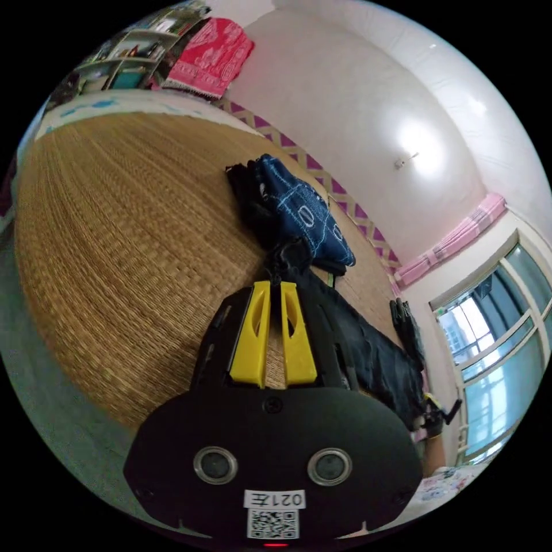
**Question:** distance camera the spot at pixel x=141, y=209
**Answer:** 15.6 cm.

**Question:** What's the distance to the spot at pixel x=187, y=203 from the camera position?
**Answer:** 21.6 cm.

**Question:** Please report the distance between the lens and the spot at pixel x=402, y=330.
**Answer:** 64.8 cm.

**Question:** Need depth of the spot at pixel x=218, y=211 from the camera.
**Answer:** 25.5 cm.

**Question:** What's the distance from my viewpoint to the spot at pixel x=302, y=310?
**Answer:** 9.5 cm.

**Question:** Estimate the camera's range to the spot at pixel x=384, y=154.
**Answer:** 116.1 cm.

**Question:** What distance separates the spot at pixel x=218, y=211 from the spot at pixel x=402, y=330?
**Answer:** 89.1 cm.

**Question:** distance from camera to the spot at pixel x=402, y=189?
**Answer:** 132.6 cm.

